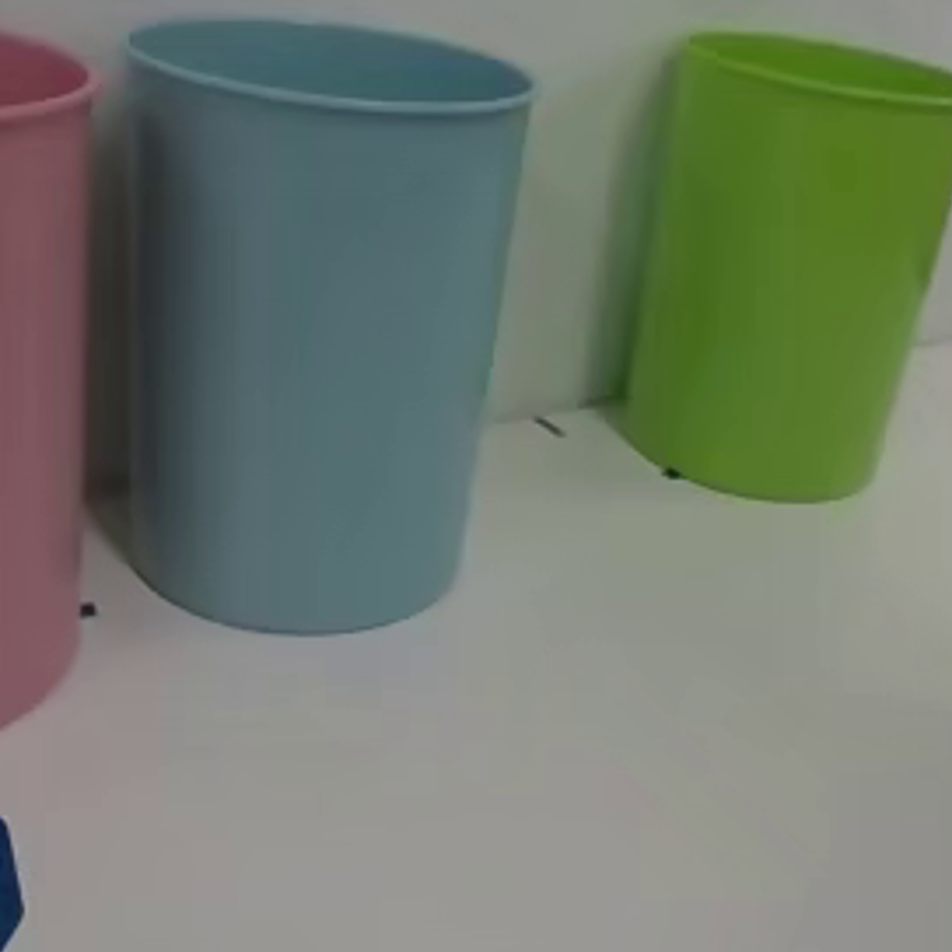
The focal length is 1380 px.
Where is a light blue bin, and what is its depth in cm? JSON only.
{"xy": [320, 267], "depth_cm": 50.0}
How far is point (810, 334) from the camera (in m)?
0.71
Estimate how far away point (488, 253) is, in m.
0.54
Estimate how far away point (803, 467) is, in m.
0.74
